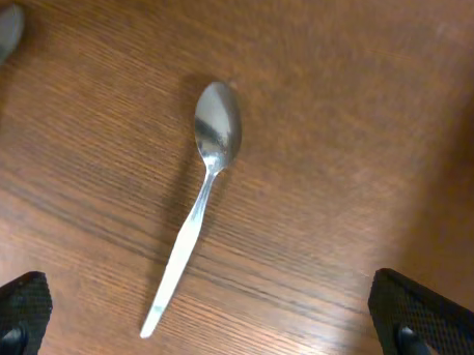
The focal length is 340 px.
Q1. how far from the spoon near (216, 138) are the gripper tips right now
Give it in m.
A1. 0.087

